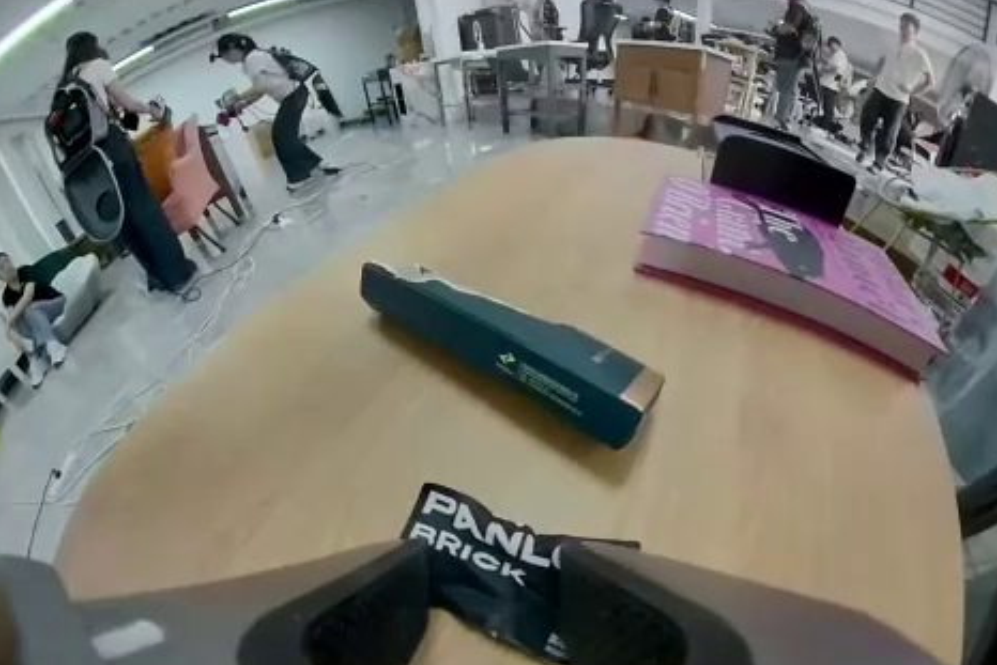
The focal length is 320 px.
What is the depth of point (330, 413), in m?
0.157
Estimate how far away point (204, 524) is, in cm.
12.1
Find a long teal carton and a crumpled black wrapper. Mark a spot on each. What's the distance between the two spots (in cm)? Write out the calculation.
Long teal carton: at (510, 347), depth ≈ 13.4 cm
Crumpled black wrapper: at (473, 537), depth ≈ 11.9 cm
Gap across the image ≈ 7.7 cm
Depth gap = 13.4 − 11.9 = 1.5 cm
Total distance = √(gap across the image² + depth gap²) = √(7.7² + 1.5²) = 7.8 cm
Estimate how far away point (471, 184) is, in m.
0.350
